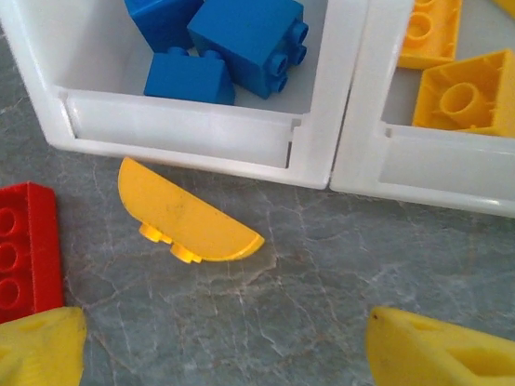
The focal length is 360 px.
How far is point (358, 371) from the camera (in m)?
0.15
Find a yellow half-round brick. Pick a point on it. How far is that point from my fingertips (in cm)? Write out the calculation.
Where the fingertips would meet: at (226, 325), depth ~ 9.3 cm
Yellow half-round brick: at (189, 219), depth ~ 13.9 cm
Ahead = object depth - fingertip depth = 13.9 - 9.3 = 4.6 cm
Right of the fingertips ~ -1.4 cm
Down from the fingertips ~ -2.3 cm
Distance = sqrt(ahead**2 + right**2 + down**2) = sqrt(4.6**2 + (-1.4)**2 + (-2.3)**2) = 5.3 cm
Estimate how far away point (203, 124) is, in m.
0.14
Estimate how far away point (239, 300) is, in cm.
16.1
